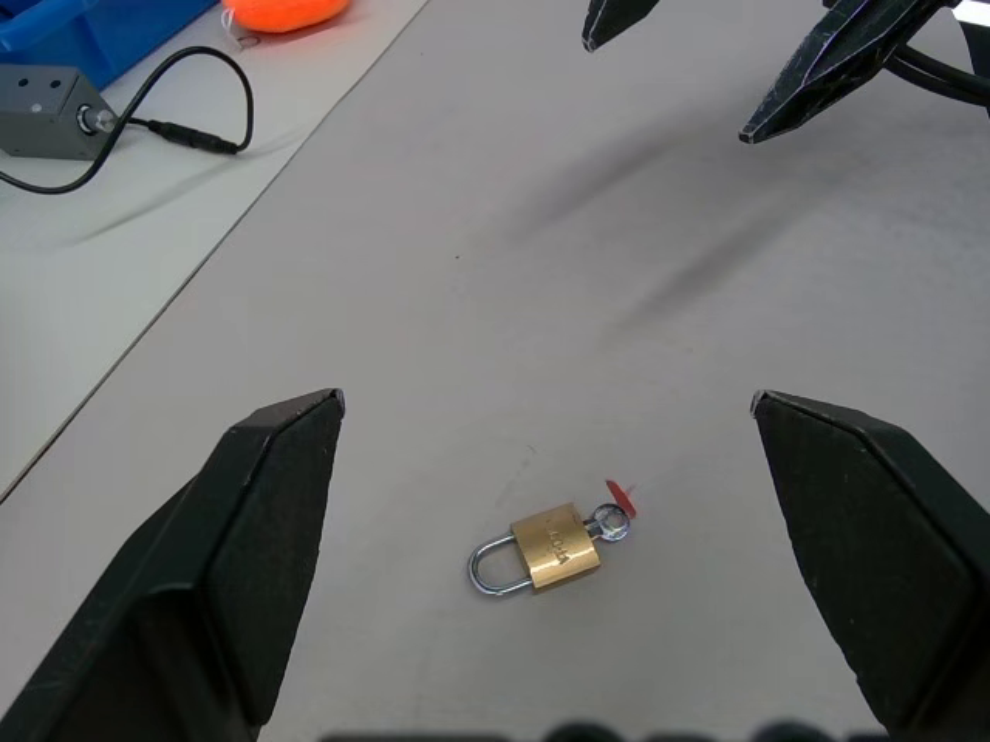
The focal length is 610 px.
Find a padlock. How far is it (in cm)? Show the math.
Pixel: (554, 541)
Edge pixels: (471, 576), (628, 520)
Span in pixels = √((628 - 471)² + (576 - 520)²) = 167 px
True span ≈ 5.6 cm
Depth = focal length × true span / span in pixels = 610 × 5.6 / 167 = 20.5 cm
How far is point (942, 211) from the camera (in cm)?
28.9
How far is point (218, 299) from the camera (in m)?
0.282
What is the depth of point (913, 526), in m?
0.066
